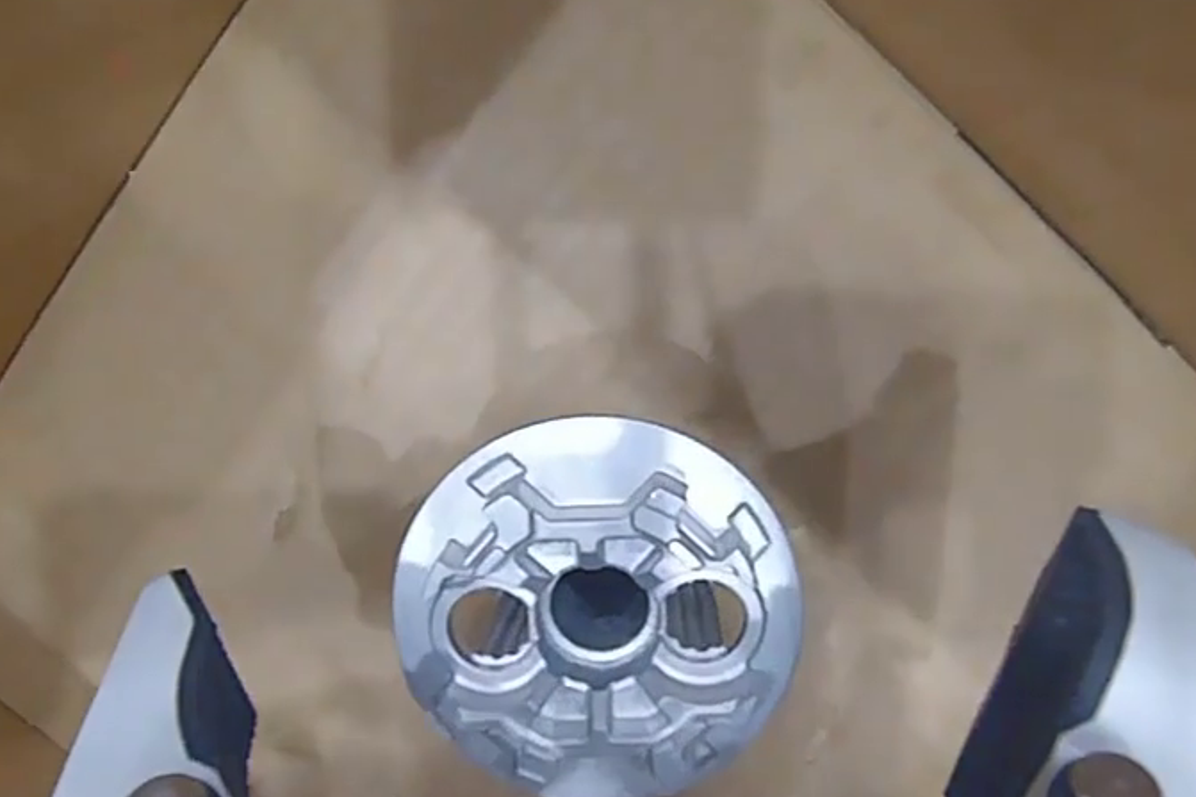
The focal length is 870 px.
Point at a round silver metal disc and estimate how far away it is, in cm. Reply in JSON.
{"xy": [592, 594], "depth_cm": 12.0}
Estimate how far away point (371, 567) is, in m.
0.179
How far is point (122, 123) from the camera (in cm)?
15.2
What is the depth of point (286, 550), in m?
0.178
